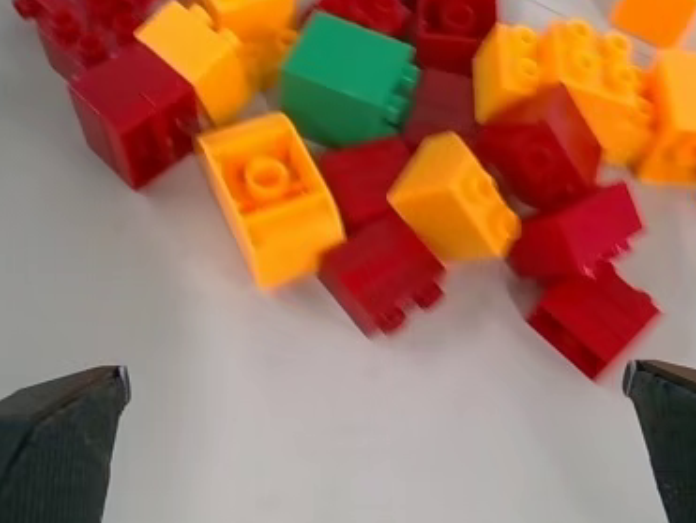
Operator: Identify whichever of point [681, 507] and the green block seen at [348, 79] lies farther from the camera.
Robot: The green block seen at [348, 79].
Operator: Please tell me the depth of point [141, 19] as seen from the camera. Roughly is fine.
Robot: 10 in.
Operator: What is the depth value of point [659, 180]? Roughly is fine.
Robot: 10 in.
Operator: What distance is there between point [87, 257] and the green block seen at [348, 79]? Roughly is fine.
Robot: 4 in.
Operator: How far are point [681, 507] and point [445, 364] from each other? Roughly is fine.
Robot: 6 in.
Operator: Say the depth of point [344, 310]. Roughly is fine.
Robot: 9 in.
